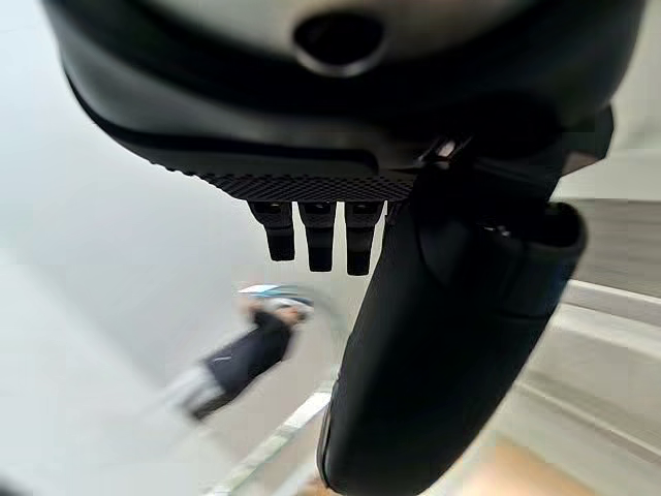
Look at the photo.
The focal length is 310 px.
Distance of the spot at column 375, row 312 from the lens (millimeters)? 72 millimetres
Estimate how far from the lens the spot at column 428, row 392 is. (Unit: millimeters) 68 millimetres
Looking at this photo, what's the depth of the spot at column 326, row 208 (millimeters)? 142 millimetres
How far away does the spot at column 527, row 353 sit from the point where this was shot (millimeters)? 64 millimetres
